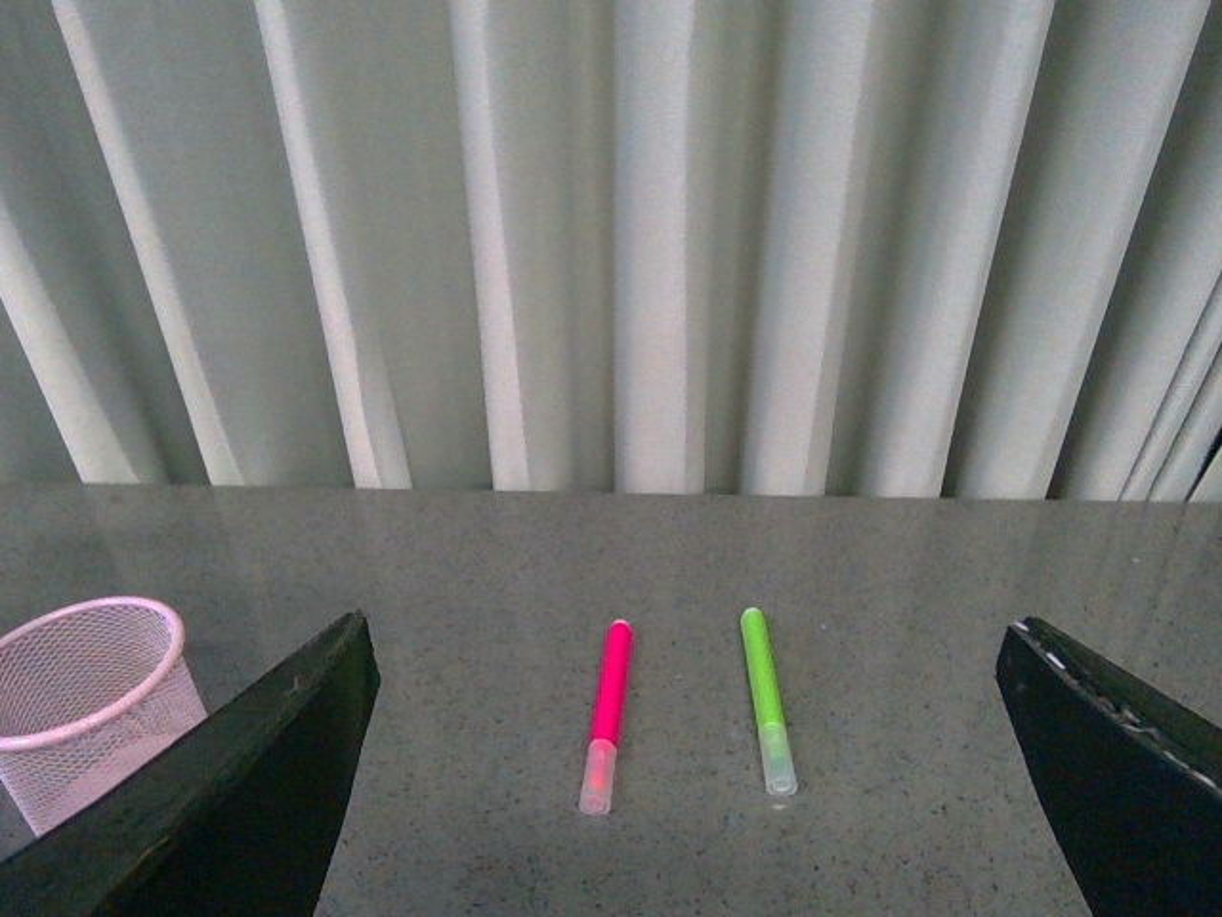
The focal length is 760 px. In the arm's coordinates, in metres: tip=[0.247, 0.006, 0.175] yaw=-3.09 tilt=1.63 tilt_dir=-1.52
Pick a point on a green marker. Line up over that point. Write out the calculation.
Green marker: at (766, 696)
Spot straight below the gripper: below the picture
Error right in the picture ~ 0.073 m
Error up in the picture ~ 0.247 m
Picture right, in the arm's axes = (cos(yaw), sin(yaw)) = (cos(-3.09), sin(-3.09)) = (-0.999, -0.052)
Picture up, in the arm's axes = (-sin(yaw), cos(yaw)) = (0.052, -0.999)
Move = error right * picture right + error up * picture up = 0.073 * (-0.999, -0.052) + 0.247 * (0.052, -0.999) = (-0.060, -0.251) m
Goal = tip + move = (0.247, 0.006) + (-0.060, -0.251) = (0.187, -0.245) m
Length of the move = sqrt((-0.060)**2 + (-0.251)**2) = 0.258 m
Already lined up (within 0.02 m)? 0.258 >= 0.02, so no
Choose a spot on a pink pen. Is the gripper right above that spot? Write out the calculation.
Pink pen: at (613, 686)
Spot straight below the gripper: below the picture
Error right in the picture ~ -0.014 m
Error up in the picture ~ 0.254 m
Picture right, in the arm's axes = (cos(yaw), sin(yaw)) = (cos(-3.09), sin(-3.09)) = (-0.999, -0.052)
Picture up, in the arm's axes = (-sin(yaw), cos(yaw)) = (0.052, -0.999)
Move = error right * picture right + error up * picture up = -0.014 * (-0.999, -0.052) + 0.254 * (0.052, -0.999) = (0.027, -0.253) m
Goal = tip + move = (0.247, 0.006) + (0.027, -0.253) = (0.274, -0.247) m
Length of the move = sqrt(0.027**2 + (-0.253)**2) = 0.254 m
Lined up (within 0.02 m)? 0.254 >= 0.02, so no
